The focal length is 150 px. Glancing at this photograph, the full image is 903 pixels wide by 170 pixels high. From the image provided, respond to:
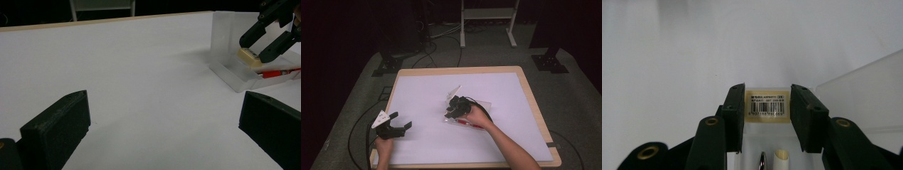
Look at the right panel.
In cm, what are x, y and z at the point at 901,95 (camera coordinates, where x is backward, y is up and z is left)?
(-8.4, -0.6, -8.2)

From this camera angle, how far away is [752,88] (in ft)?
0.54

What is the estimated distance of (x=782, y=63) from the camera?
0.18m

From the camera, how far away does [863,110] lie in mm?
103

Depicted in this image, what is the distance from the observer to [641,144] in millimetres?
149

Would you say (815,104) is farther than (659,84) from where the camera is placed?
No

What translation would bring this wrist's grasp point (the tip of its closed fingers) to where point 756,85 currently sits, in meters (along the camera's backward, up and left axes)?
(-0.055, 0.005, 0.004)

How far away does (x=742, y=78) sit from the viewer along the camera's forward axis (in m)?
0.17

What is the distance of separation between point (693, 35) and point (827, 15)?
0.570 feet

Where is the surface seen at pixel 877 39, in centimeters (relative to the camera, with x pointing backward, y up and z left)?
(-18.4, 5.5, -15.0)

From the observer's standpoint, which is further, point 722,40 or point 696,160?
point 722,40

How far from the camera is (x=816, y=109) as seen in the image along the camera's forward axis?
64 millimetres

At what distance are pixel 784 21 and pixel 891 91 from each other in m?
0.14

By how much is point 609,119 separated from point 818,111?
0.659 ft

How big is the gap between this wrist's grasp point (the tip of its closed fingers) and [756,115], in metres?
0.02

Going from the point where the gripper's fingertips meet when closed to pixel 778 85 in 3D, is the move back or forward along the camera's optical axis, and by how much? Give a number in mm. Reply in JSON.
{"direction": "forward", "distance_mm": 54}

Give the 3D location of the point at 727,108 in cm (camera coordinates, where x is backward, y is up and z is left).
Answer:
(-6.6, -1.0, 1.1)

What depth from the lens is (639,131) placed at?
0.15m

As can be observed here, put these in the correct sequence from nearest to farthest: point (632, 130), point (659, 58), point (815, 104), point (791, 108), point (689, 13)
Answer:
point (815, 104) < point (791, 108) < point (632, 130) < point (659, 58) < point (689, 13)

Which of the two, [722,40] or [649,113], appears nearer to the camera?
[649,113]

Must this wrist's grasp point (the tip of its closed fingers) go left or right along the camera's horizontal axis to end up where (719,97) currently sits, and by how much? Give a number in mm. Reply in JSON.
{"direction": "left", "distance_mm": 44}

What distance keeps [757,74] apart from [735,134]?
0.11 m

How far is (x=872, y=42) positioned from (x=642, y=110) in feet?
0.89

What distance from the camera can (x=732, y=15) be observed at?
20.3 cm

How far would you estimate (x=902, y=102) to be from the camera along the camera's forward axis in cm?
8.3

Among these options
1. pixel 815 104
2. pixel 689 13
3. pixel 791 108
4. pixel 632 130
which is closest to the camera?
pixel 815 104

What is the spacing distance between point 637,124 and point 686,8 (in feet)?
0.52
